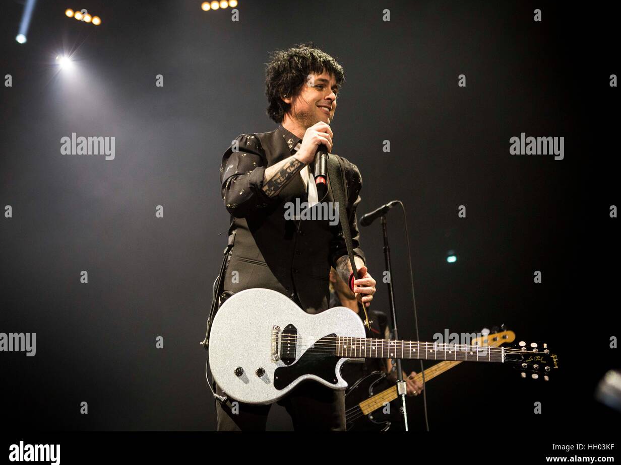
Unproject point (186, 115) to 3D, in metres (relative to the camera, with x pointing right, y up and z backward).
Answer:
(-1.08, 1.02, -4.22)

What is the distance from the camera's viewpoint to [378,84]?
13.7 feet

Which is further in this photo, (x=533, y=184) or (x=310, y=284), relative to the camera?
(x=533, y=184)

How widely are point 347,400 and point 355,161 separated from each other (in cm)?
201

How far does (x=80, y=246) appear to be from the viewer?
412 cm

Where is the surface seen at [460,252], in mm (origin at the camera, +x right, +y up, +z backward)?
(1302, -178, -4192)

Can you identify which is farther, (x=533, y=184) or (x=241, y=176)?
(x=533, y=184)

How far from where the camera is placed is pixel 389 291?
300cm

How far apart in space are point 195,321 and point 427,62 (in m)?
2.99

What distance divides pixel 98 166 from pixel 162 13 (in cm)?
143

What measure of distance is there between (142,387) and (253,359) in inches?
97.2

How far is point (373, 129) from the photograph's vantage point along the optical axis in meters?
4.21

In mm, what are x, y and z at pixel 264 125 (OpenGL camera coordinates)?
(-396, 929, -4198)

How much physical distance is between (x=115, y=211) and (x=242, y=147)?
235cm

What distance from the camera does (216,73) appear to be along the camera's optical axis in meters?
4.21

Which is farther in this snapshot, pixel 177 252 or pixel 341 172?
pixel 177 252

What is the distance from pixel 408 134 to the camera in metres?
4.22

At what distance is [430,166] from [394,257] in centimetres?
87

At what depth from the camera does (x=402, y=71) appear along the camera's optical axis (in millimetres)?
4144

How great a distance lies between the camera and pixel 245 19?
13.7 feet

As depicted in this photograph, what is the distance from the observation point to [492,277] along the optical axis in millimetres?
4127
